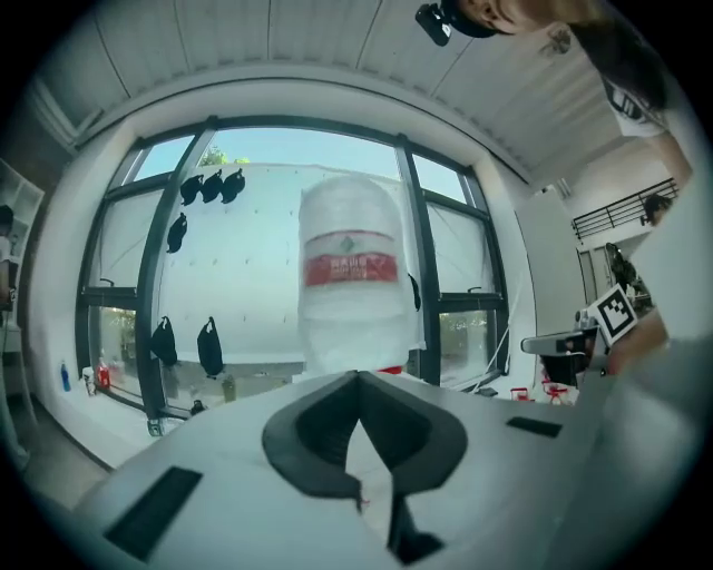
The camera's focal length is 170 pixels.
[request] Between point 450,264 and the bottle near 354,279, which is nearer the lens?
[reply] bottle near 354,279
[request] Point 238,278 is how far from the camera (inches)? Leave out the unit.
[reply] 32.0
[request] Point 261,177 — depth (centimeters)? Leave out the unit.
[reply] 92.7
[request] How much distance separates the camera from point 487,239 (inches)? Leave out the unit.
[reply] 53.1
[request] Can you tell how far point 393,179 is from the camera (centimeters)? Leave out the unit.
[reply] 120.4
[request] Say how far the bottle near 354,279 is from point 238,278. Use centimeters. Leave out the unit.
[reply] 81.3
